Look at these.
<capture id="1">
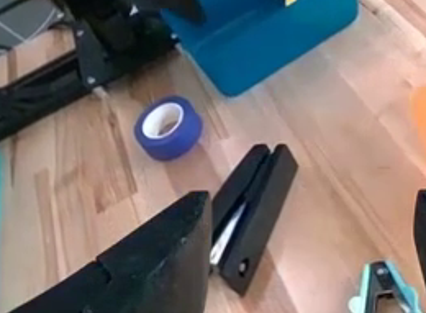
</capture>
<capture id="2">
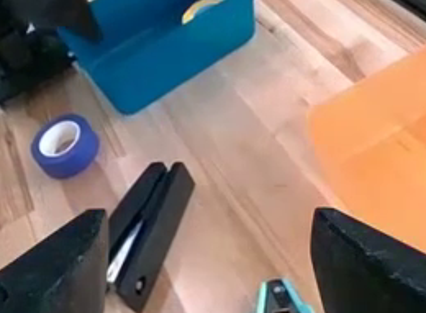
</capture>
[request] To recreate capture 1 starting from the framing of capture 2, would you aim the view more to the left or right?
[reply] left
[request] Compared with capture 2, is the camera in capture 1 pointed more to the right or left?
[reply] left
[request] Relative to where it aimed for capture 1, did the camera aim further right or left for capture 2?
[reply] right
